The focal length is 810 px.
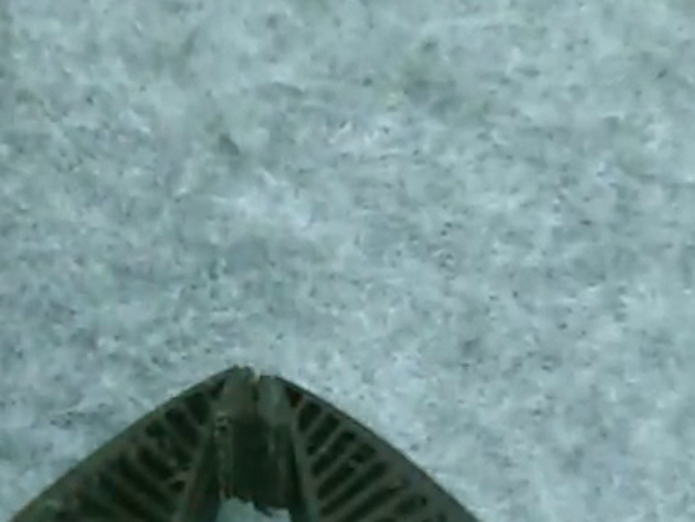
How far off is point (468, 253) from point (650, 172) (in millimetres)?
33

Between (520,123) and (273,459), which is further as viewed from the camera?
(520,123)

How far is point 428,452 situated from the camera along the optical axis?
131 mm

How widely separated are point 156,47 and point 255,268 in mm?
38

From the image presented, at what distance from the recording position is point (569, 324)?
0.441 ft

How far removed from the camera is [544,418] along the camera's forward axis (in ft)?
0.438

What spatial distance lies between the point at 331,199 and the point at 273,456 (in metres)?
0.041

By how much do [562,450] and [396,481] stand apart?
43mm

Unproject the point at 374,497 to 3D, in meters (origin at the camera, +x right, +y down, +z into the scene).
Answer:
(0.003, 0.028, 0.099)

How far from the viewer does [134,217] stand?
12.6cm

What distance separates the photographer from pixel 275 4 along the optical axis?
0.422ft

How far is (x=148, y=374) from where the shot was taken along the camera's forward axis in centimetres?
12.5

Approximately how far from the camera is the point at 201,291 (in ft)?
0.415

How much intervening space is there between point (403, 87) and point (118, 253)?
5.2 cm

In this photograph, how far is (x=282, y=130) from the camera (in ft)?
0.422

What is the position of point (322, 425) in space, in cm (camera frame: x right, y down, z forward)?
(-0.3, 2.2, 11.0)

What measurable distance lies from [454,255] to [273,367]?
1.34 inches

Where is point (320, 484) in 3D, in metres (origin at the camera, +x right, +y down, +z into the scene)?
(-0.003, 0.027, 0.100)

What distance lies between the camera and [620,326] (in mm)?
135
